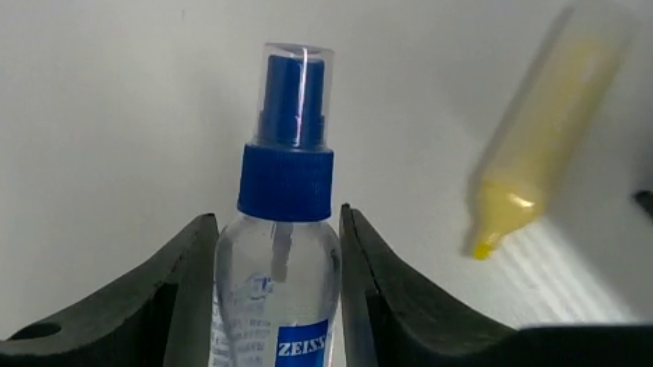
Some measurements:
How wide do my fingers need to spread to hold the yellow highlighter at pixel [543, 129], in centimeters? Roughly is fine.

3 centimeters

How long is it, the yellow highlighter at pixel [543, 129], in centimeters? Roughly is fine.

11 centimeters

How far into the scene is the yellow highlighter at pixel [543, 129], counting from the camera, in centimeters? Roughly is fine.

20 centimeters

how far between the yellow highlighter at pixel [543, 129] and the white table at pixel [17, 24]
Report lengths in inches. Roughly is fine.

9 inches

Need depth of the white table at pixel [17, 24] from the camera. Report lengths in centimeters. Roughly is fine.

23 centimeters

